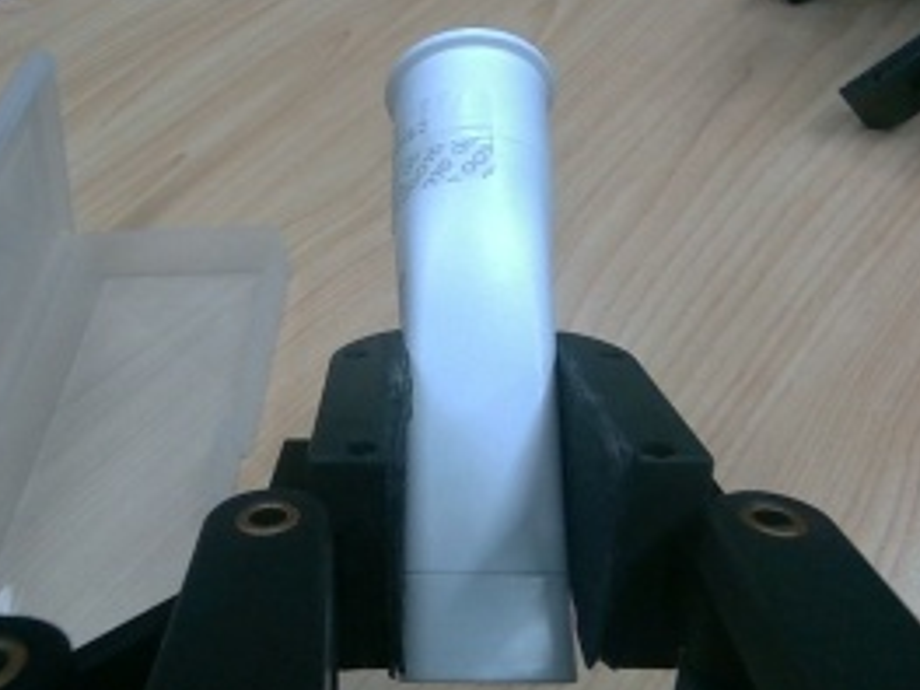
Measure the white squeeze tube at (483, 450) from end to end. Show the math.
Physical size ≈ 8.7 cm
Edge pixels: (475, 29), (488, 680)
Size in pixels = √((488 − 475)² + (680 − 29)²) = 651 px
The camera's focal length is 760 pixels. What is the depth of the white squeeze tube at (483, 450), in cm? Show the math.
Distance from the camera = focal length × physical size / size in pixels = 760 × 8.7 / 651 = 10.2 cm
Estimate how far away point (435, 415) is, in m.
0.094
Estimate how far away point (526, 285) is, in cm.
9.8
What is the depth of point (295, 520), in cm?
7.3
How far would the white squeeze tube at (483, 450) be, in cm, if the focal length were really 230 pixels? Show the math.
Distance from the camera = focal length × physical size / size in pixels = 230 × 8.7 / 651 = 3.1 cm
